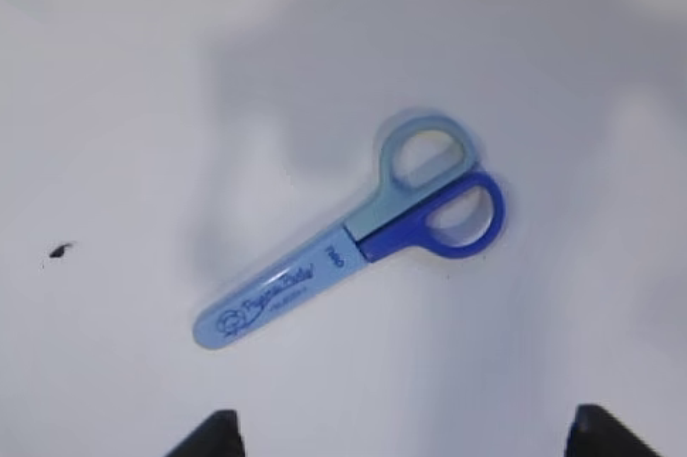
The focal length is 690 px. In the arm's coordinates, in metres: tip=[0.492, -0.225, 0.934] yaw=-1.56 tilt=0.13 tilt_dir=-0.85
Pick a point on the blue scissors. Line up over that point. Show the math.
Blue scissors: pixel (351, 245)
Going straight down, the gripper lands at: (360, 227)
Gap right in the picture ≈ -0.003 m
Gap up in the picture ≈ -0.006 m
Picture right, in the arm's axes = (cos(yaw), sin(yaw)) = (cos(-1.56), sin(-1.56)) = (0.011, -1.000)
Picture up, in the arm's axes = (-sin(yaw), cos(yaw)) = (1.000, 0.011)
Move = gap right × picture right + gap up × picture up = -0.003 × (0.011, -1.000) + (-0.006) × (1.000, 0.011) = (-0.006, 0.003) m
New position = tip + move = (0.492, -0.225) + (-0.006, 0.003) = (0.486, -0.222) m
Distance to move = √((-0.006)² + 0.003²) = 0.007 m
Lined up already (within 0.02 m)? 0.007 < 0.02, so yes
